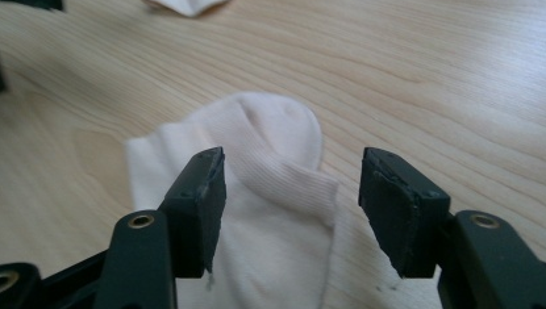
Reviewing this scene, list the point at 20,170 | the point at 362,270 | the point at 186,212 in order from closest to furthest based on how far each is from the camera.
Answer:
1. the point at 186,212
2. the point at 362,270
3. the point at 20,170

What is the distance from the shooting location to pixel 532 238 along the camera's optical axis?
10.8cm

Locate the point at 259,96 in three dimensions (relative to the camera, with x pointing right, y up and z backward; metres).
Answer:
(-0.007, 0.032, -0.157)

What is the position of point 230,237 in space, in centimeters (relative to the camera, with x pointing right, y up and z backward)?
(-1.8, -3.5, -11.9)

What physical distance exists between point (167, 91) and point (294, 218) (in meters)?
0.11

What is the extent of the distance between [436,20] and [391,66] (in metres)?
0.05

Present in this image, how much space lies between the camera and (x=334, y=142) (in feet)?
0.46

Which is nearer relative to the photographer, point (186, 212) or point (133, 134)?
point (186, 212)

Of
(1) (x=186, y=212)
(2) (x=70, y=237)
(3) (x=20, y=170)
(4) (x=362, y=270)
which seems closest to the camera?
(1) (x=186, y=212)

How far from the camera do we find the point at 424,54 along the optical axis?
161 mm

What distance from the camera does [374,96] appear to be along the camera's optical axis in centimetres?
15.0

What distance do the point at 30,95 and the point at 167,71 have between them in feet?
0.30

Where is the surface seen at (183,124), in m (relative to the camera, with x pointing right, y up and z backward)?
(-0.048, 0.016, -0.154)

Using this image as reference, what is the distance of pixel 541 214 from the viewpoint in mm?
111

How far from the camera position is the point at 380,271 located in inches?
4.24

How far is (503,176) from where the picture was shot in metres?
0.12

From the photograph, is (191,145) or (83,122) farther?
(83,122)

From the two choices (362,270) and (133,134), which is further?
(133,134)

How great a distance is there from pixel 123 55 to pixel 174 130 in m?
0.09

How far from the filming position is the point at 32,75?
19.5 centimetres

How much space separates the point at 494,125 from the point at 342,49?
88 mm

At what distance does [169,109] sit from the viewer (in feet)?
0.54

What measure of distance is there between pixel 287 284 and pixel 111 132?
12.7cm
